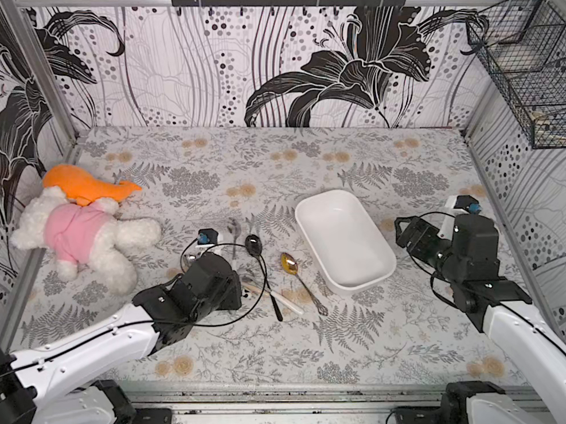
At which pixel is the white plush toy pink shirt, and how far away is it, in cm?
(75, 218), 93.6 cm
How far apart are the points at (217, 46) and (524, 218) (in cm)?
88.0
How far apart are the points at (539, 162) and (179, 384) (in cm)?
94.8
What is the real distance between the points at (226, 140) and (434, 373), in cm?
76.6
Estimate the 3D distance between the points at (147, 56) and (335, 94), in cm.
52.1
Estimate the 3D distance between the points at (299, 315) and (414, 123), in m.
0.705
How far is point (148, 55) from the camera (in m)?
1.079
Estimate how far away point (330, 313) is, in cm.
89.1
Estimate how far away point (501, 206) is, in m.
1.123
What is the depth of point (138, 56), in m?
1.080
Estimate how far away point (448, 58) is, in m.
1.098
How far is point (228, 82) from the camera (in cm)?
115.3
